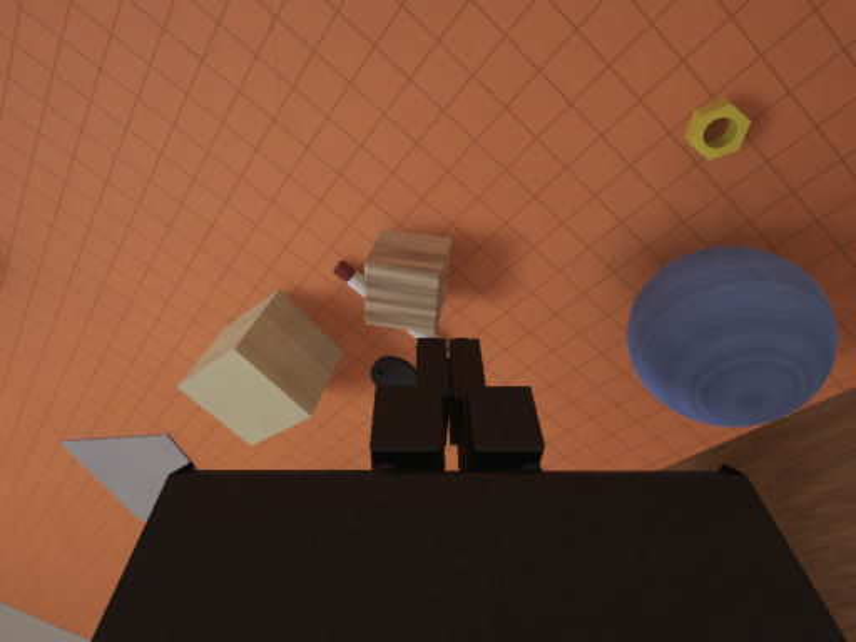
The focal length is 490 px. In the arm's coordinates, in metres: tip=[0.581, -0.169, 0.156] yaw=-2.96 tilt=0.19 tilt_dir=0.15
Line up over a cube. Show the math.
Cube: pixel (407, 281)
Spot straight below the gripper: (470, 257)
Error right in the image ≈ -0.023 m
Error up in the image ≈ 0.004 m
Image right, in the arm's axes = (cos(yaw), sin(yaw)) = (cos(-2.96), sin(-2.96)) = (-0.984, -0.181)
Image up, in the arm's axes = (-sin(yaw), cos(yaw)) = (0.181, -0.984)
Move = error right · image right + error up · image up = -0.023 · (-0.984, -0.181) + 0.004 · (0.181, -0.984) = (0.023, 0.000) m
Goal = tip + move = (0.581, -0.169) + (0.023, 0.000) = (0.604, -0.169) m
Length of the move = √(0.023² + 0.000²) = 0.023 m
Lined up before moving (within 0.02 m)? 0.023 ≥ 0.02, so no
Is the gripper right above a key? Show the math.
Key: pixel (393, 371)
Spot straight below the gripper: (470, 257)
Error right in the image ≈ -0.036 m
Error up in the image ≈ -0.075 m
Image right, in the arm's axes = (cos(yaw), sin(yaw)) = (cos(-2.96), sin(-2.96)) = (-0.984, -0.181)
Image up, in the arm's axes = (-sin(yaw), cos(yaw)) = (0.181, -0.984)
Move = error right · image right + error up · image up = -0.036 · (-0.984, -0.181) + (-0.075) · (0.181, -0.984) = (0.022, 0.080) m
Goal = tip + move = (0.581, -0.169) + (0.022, 0.080) = (0.603, -0.089) m
Length of the move = √(0.022² + 0.080²) = 0.083 m
Lined up (within 0.02 m)? 0.083 ≥ 0.02, so no
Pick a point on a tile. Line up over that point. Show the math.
Tile: pixel (131, 465)
Spot straight below the gripper: (470, 257)
Error right in the image ≈ -0.250 m
Error up in the image ≈ -0.216 m
Image right, in the arm's axes = (cos(yaw), sin(yaw)) = (cos(-2.96), sin(-2.96)) = (-0.984, -0.181)
Image up, in the arm's axes = (-sin(yaw), cos(yaw)) = (0.181, -0.984)
Move = error right · image right + error up · image up = -0.250 · (-0.984, -0.181) + (-0.216) · (0.181, -0.984) = (0.207, 0.258) m
Goal = tip + move = (0.581, -0.169) + (0.207, 0.258) = (0.788, 0.089) m
Length of the move = √(0.207² + 0.258²) = 0.331 m
Lined up before moving (within 0.02 m)? 0.331 ≥ 0.02, so no
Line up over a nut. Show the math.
Nut: pixel (723, 141)
Spot straight below the gripper: (470, 257)
Error right in the image ≈ 0.084 m
Error up in the image ≈ 0.060 m
Image right, in the arm's axes = (cos(yaw), sin(yaw)) = (cos(-2.96), sin(-2.96)) = (-0.984, -0.181)
Image up, in the arm's axes = (-sin(yaw), cos(yaw)) = (0.181, -0.984)
Move = error right · image right + error up · image up = 0.084 · (-0.984, -0.181) + 0.060 · (0.181, -0.984) = (-0.072, -0.074) m
Goal = tip + move = (0.581, -0.169) + (-0.072, -0.074) = (0.509, -0.243) m
Length of the move = √((-0.072)² + (-0.074)²) = 0.103 m
Lined up before moving (within 0.02 m)? 0.103 ≥ 0.02, so no
